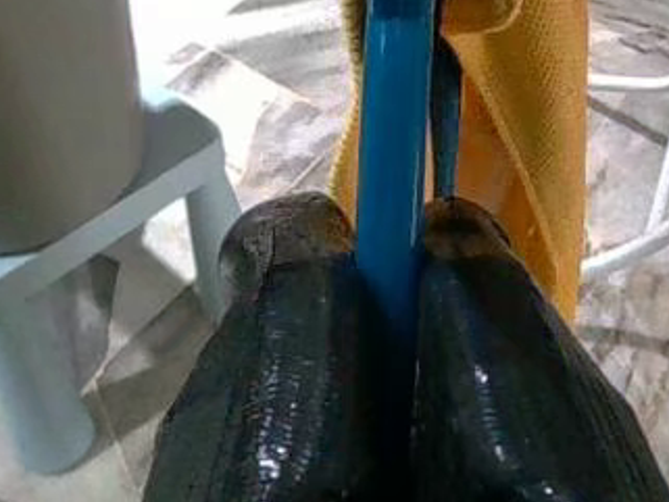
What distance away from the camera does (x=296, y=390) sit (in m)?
0.06

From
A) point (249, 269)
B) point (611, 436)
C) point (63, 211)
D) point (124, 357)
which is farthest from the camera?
point (124, 357)

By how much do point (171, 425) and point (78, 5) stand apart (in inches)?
23.96

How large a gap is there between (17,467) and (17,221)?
32.5cm

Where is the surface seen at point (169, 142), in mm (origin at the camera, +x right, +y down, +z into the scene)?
(-160, -106, 819)

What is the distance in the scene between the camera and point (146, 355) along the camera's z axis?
0.98 m

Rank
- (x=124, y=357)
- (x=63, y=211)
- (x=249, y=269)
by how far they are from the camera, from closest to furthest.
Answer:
(x=249, y=269)
(x=63, y=211)
(x=124, y=357)

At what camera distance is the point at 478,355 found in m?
0.07

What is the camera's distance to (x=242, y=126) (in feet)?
3.96

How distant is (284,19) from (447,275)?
1346 mm

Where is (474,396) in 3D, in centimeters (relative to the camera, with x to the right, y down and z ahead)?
(1.0, 1.1, 6.3)

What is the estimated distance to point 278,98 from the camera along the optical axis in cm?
124.5

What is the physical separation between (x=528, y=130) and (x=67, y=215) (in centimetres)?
66.7

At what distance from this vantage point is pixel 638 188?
3.720ft

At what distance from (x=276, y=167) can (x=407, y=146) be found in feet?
3.56

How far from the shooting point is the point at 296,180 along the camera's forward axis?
3.745 ft

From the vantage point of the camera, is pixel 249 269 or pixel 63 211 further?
pixel 63 211

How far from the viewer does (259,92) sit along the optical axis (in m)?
1.25

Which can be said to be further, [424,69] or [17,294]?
[17,294]

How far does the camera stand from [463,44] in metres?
0.10

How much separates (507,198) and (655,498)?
0.232 feet

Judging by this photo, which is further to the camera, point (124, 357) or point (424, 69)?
point (124, 357)

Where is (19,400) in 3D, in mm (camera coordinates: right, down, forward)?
(-303, 144, 829)
